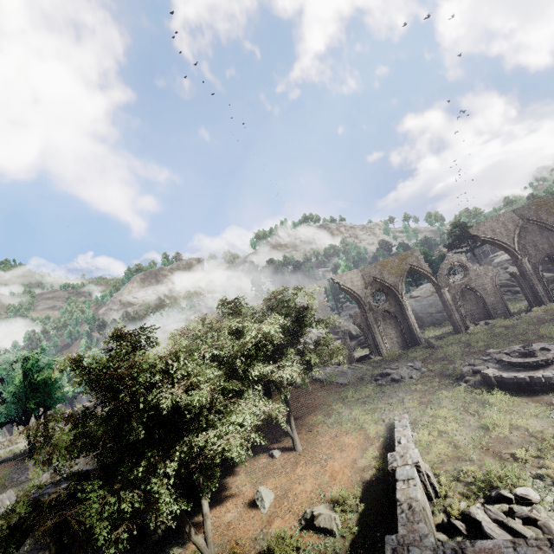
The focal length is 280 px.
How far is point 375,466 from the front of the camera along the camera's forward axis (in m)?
13.3

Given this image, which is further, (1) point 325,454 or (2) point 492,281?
(2) point 492,281

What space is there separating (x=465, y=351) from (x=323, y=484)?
16.7m

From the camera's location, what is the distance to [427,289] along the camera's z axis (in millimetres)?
44250

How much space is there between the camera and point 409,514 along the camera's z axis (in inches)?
331

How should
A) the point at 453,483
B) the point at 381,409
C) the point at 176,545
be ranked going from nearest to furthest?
1. the point at 453,483
2. the point at 176,545
3. the point at 381,409

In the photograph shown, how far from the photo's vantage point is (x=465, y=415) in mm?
15016

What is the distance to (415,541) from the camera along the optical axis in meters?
7.34

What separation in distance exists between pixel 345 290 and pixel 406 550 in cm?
2492

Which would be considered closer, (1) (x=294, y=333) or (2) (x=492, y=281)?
(1) (x=294, y=333)

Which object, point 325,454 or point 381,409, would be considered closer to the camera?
point 325,454

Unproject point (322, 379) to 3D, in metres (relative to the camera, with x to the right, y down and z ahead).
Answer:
(4.39, 9.91, 26.75)

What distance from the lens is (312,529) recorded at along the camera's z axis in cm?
1123

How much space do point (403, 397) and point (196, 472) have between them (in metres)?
14.4

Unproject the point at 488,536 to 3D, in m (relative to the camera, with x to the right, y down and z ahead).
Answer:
(6.38, 7.81, 8.34)

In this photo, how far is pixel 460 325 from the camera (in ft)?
91.6

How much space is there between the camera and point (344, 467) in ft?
46.6

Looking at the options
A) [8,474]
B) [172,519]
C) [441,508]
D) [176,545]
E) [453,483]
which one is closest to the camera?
[441,508]

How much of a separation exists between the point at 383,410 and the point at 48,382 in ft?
108

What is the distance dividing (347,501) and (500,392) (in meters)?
10.1

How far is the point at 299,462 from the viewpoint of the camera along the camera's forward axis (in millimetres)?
15781

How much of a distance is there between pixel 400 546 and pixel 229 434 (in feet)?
18.7

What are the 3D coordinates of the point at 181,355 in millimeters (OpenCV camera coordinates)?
(-3197, 2618, 9258)
